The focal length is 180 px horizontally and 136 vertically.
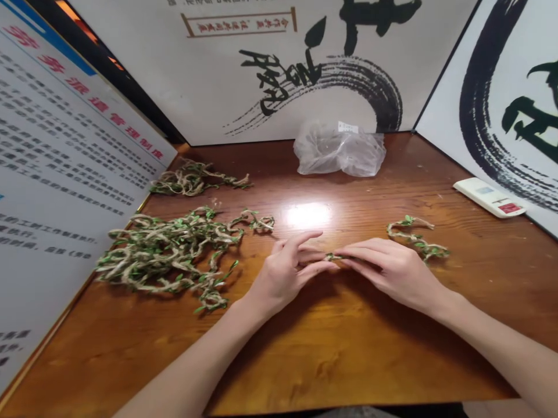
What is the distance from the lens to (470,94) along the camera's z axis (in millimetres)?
308

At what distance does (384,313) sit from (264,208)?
30.4cm

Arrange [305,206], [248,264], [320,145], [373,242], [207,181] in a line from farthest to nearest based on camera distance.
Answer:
[207,181]
[320,145]
[305,206]
[248,264]
[373,242]

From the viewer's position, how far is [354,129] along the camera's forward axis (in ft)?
1.232

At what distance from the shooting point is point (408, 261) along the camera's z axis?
0.175 meters

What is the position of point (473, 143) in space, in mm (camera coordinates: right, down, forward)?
(423, -191, 324)

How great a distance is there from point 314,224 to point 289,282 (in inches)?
6.05

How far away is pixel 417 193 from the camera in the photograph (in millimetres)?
337

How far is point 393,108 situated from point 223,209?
0.563m

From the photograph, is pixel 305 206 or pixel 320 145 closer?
pixel 305 206

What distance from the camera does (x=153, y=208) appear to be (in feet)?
1.524

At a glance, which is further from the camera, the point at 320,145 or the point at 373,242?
the point at 320,145

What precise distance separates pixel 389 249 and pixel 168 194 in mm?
490

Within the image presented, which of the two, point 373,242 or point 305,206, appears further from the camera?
point 305,206

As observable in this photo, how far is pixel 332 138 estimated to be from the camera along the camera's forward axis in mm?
397

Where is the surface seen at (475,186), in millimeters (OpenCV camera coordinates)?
(385, -58, 292)

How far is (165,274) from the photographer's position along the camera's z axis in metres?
0.333

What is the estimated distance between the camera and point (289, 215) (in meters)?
0.363

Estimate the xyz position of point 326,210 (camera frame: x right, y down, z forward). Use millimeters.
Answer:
(96, 5, 351)

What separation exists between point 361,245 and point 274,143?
474mm

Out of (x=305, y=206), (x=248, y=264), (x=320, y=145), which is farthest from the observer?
(x=320, y=145)

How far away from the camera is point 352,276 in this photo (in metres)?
0.261

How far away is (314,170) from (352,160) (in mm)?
93
